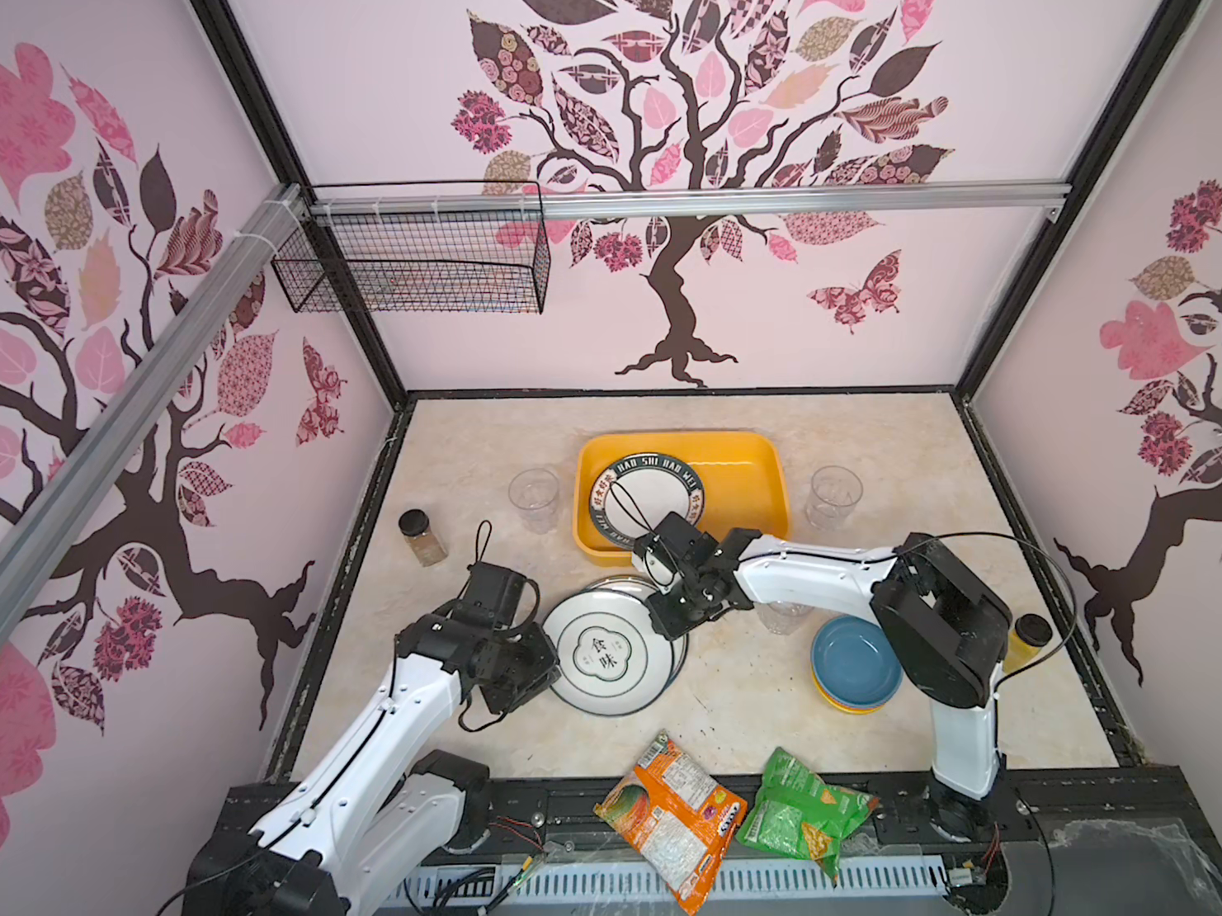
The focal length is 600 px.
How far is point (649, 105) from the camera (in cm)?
85.2
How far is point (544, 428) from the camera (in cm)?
119.1
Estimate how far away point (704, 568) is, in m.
0.68
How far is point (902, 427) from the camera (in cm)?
118.4
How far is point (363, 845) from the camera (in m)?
0.52
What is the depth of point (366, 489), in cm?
115.4
